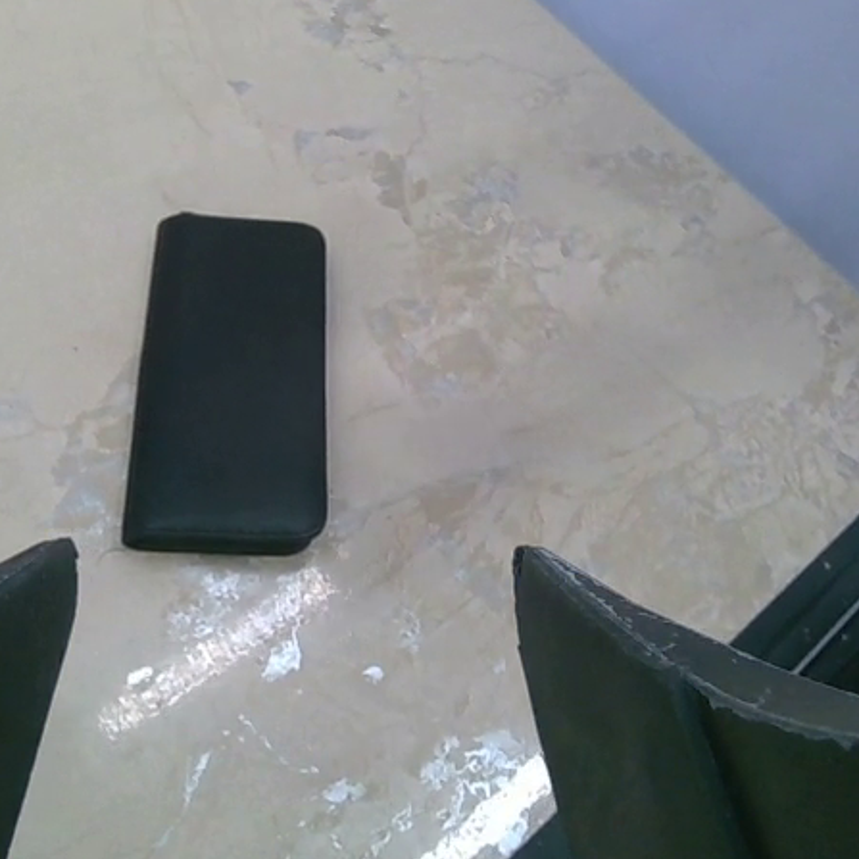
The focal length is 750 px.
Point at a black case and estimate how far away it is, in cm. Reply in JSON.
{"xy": [229, 479], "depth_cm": 40.1}
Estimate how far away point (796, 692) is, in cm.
7.8
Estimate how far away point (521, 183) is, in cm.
59.1
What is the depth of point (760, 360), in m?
0.552
